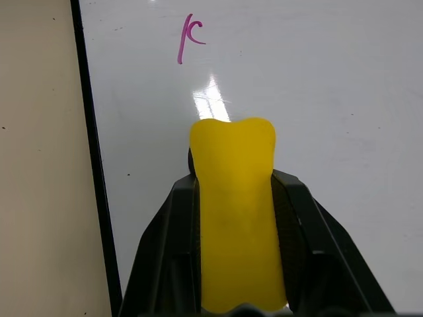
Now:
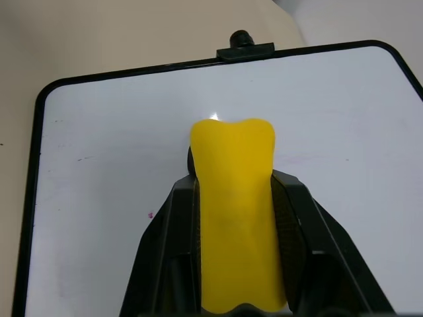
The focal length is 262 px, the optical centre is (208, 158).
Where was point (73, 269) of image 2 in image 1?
[120, 94]
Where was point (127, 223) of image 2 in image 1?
[157, 62]
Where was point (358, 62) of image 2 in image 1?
out of view
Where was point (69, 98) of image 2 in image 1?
out of view
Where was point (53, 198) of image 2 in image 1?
[97, 50]
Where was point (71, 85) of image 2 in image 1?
out of view
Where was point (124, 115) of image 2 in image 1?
out of view
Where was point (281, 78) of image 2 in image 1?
out of view
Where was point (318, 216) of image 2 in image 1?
on the gripper
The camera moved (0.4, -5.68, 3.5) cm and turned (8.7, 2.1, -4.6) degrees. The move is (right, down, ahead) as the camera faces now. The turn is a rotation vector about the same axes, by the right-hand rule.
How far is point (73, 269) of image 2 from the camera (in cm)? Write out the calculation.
Match in image 1: (120, 94)
Lens distortion: small
Without the rotation = (120, 94) rotated by (-8.7, -2.1, 4.6) degrees = (116, 127)
Parallax in y = 127 − 269 = -142 px
Pixels from centre = 127 − 158 = -31 px
Depth = (focal length × move down − pixels from centre × move ahead) / parallax = (262 × (-5.68) − (-31) × 3.5) / (-142) = (-1488.16 − (-108.5)) / (-142) = -1379.66 / (-142) = 9.7 cm
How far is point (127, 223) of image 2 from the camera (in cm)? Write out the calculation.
Match in image 1: (157, 62)
Lens distortion: small
Without the rotation = (157, 62) rotated by (-8.7, -2.1, 4.6) degrees = (155, 101)
Parallax in y = 101 − 223 = -122 px
Pixels from centre = 101 − 158 = -57 px
Depth = (focal length × move down − pixels from centre × move ahead) / parallax = (262 × (-5.68) − (-57) × 3.5) / (-122) = (-1488.16 − (-199.5)) / (-122) = -1288.66 / (-122) = 10.6 cm
